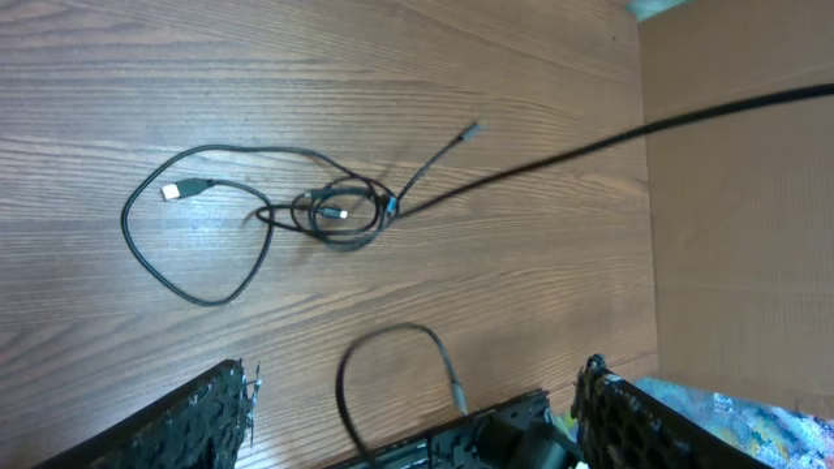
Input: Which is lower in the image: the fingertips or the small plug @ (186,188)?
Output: the fingertips
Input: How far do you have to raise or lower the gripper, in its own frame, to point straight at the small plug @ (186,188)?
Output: 7.2 centimeters down
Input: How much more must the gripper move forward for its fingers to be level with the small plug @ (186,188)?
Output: 33.0 centimeters
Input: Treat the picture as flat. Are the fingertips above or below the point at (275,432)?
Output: above
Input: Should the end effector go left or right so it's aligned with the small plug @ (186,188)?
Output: left
